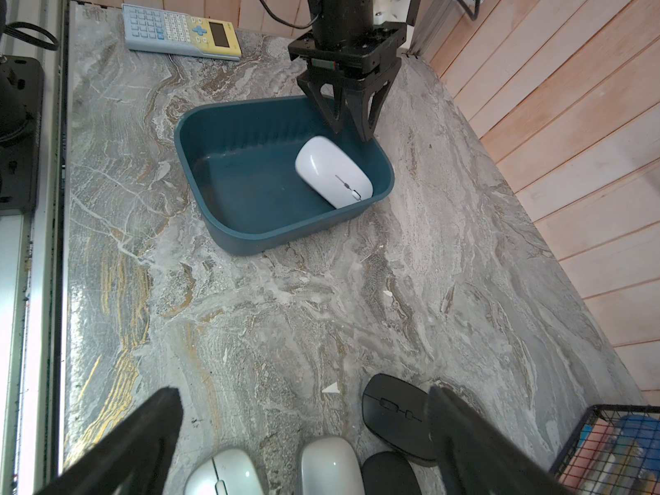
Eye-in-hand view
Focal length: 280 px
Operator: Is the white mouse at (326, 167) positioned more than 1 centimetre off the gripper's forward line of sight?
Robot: yes
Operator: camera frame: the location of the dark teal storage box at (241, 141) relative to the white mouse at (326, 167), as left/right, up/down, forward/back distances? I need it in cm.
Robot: 11.1 left / 3.0 up / 0.4 back
